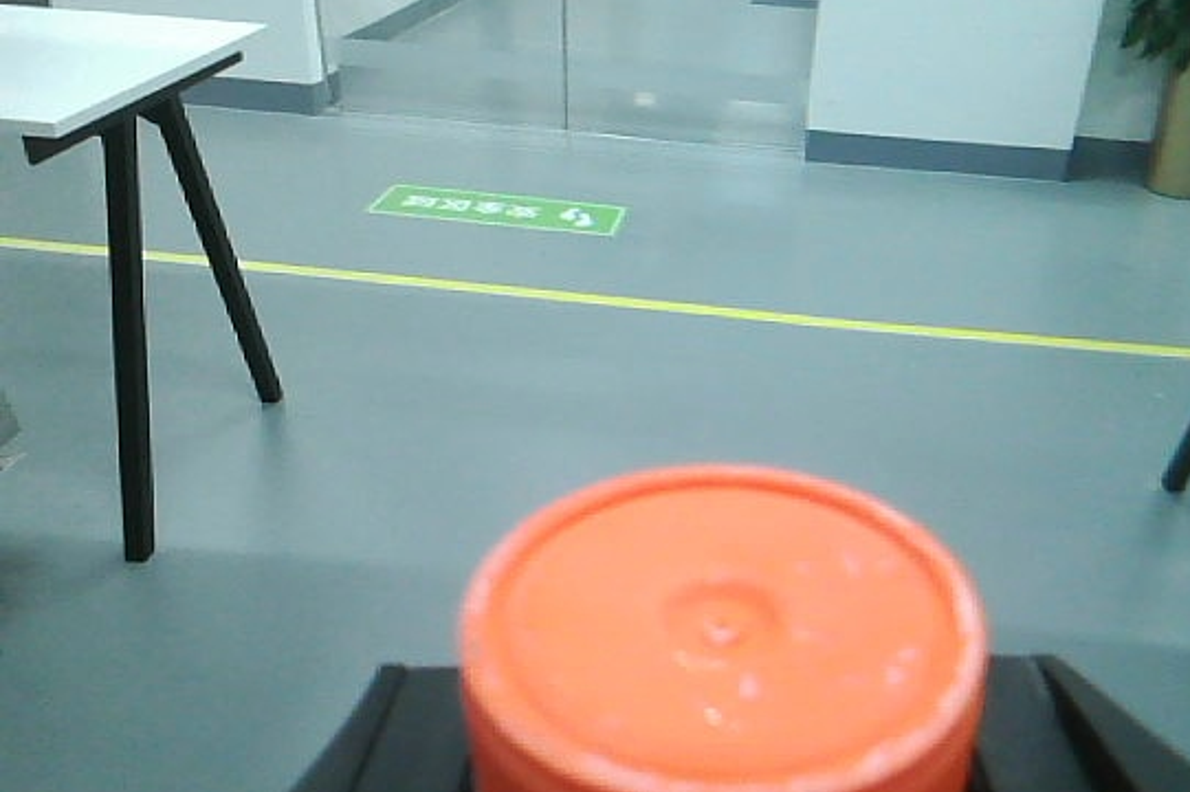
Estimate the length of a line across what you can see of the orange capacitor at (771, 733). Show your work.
Physical size ~ 4.0 cm
Endpoints: (469, 733), (977, 733)
Apparent size = 977 - 469 = 508 px
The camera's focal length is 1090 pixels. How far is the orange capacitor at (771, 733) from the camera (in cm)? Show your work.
Distance = focal length * physical size / apparent size = 1090 * 4.0 / 508 = 8.6 cm
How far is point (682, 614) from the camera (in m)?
0.088
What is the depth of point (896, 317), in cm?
284.5
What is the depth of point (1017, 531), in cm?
199.8
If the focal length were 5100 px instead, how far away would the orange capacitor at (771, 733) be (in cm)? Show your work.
Distance = focal length * physical size / apparent size = 5100 * 4.0 / 508 = 40.2 cm
